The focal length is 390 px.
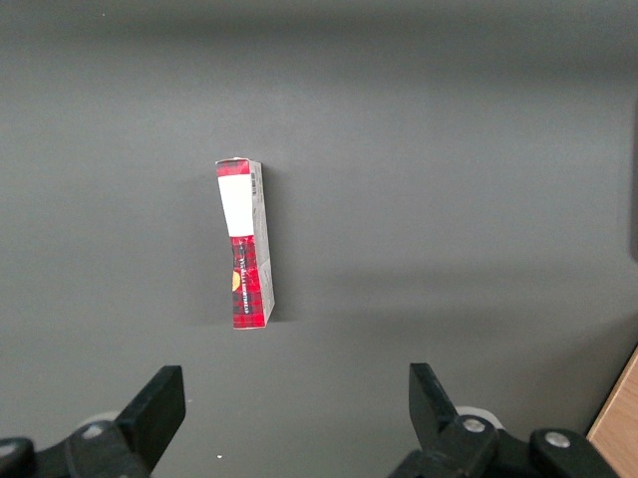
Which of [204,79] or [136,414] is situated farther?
[204,79]

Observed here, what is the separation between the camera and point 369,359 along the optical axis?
0.57 metres

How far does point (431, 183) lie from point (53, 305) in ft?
1.84

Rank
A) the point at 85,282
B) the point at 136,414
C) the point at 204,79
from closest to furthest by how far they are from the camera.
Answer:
the point at 136,414, the point at 204,79, the point at 85,282

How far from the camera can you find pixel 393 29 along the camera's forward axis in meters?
0.49

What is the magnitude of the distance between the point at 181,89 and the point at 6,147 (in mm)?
238

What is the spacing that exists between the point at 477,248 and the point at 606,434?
0.35 metres

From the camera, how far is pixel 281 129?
1.676 feet

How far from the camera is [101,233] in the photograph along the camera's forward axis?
1.749 feet

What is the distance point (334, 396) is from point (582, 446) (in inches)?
20.78

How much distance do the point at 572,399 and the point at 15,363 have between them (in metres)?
0.84

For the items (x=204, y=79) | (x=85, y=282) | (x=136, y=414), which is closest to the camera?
(x=136, y=414)

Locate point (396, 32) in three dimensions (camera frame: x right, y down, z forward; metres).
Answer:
(0.095, -0.270, 0.490)

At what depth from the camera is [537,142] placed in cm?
51.4

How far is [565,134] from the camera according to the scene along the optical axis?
51.4 cm

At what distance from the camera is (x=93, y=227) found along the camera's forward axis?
53.2 centimetres

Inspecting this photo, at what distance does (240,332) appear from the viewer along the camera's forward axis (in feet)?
1.92

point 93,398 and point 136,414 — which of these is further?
point 93,398

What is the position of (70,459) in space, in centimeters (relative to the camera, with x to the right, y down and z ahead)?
(-5.7, 4.9, 8.7)

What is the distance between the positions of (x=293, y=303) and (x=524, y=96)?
0.42m

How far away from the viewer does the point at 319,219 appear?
1.744ft

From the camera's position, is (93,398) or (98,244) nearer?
(98,244)

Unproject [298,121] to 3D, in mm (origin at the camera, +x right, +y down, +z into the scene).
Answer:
(-31, -161, 509)
